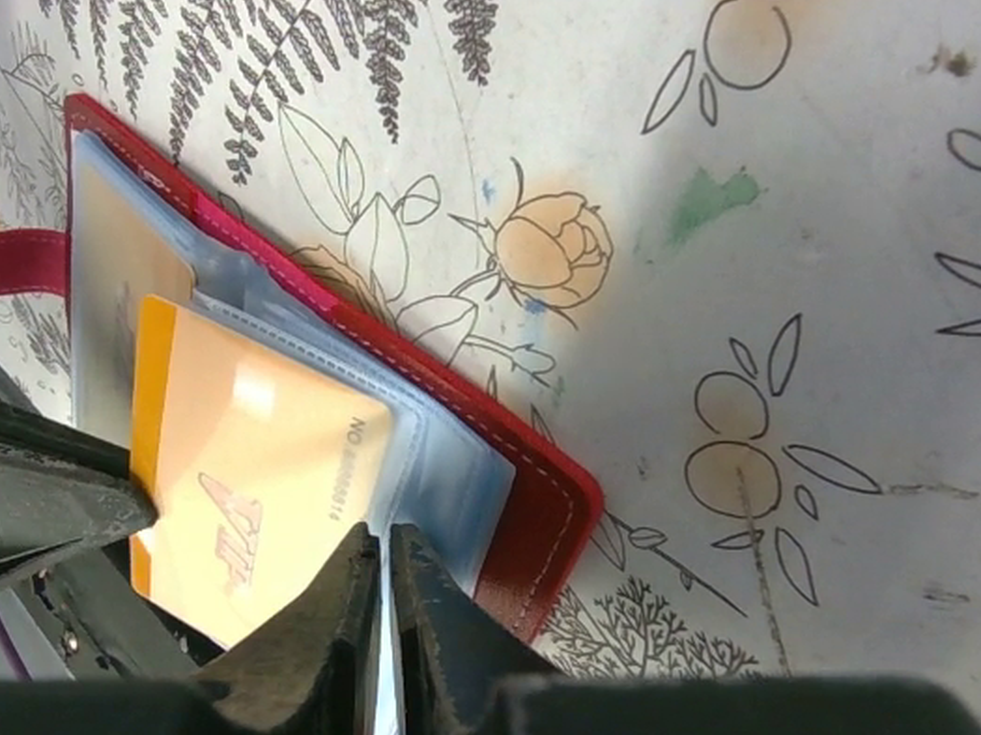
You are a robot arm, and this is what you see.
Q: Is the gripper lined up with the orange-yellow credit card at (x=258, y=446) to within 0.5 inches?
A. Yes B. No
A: B. No
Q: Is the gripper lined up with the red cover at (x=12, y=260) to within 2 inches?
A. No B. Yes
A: A. No
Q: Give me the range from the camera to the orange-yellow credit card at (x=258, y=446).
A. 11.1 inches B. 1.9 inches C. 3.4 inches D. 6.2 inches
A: D. 6.2 inches
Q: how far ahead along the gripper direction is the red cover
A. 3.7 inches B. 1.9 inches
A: A. 3.7 inches
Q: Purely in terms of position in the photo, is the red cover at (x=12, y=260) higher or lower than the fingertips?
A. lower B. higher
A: B. higher
